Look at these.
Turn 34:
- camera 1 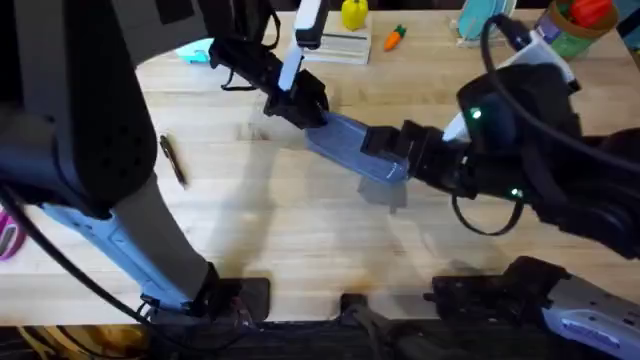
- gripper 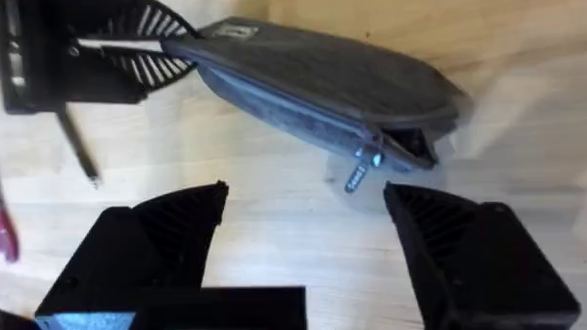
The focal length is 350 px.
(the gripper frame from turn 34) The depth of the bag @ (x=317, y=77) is 219 mm.
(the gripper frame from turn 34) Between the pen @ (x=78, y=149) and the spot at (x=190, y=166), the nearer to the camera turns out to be the spot at (x=190, y=166).
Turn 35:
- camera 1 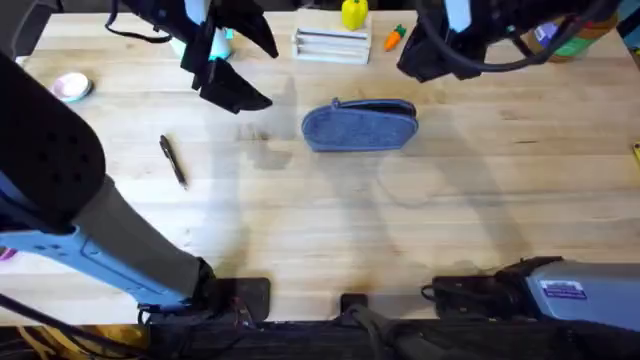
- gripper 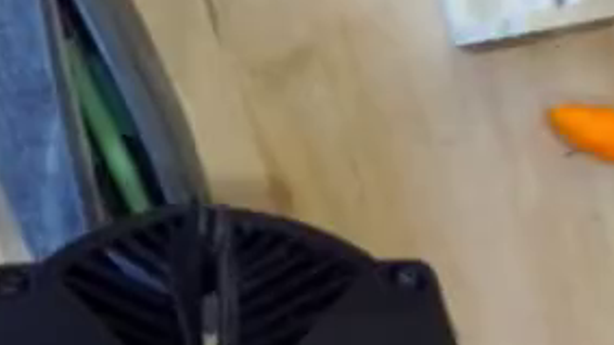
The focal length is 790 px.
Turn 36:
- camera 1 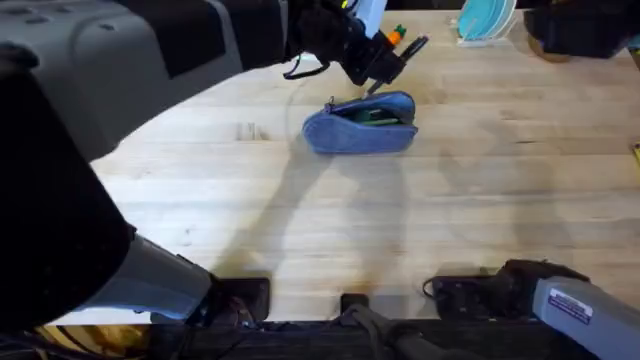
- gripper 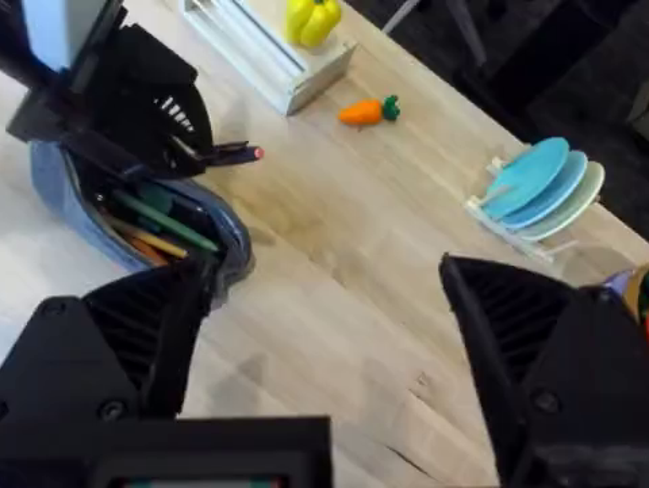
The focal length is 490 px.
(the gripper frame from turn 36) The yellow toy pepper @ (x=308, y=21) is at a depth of 516 mm.
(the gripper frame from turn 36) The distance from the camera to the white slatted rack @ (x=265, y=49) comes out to 571 mm.
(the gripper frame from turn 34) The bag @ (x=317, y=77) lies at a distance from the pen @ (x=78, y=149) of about 442 mm.
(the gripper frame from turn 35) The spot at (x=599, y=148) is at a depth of 449 mm.
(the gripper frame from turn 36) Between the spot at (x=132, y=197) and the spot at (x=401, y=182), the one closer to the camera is the spot at (x=132, y=197).
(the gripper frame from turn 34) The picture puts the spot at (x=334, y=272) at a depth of 331 mm.
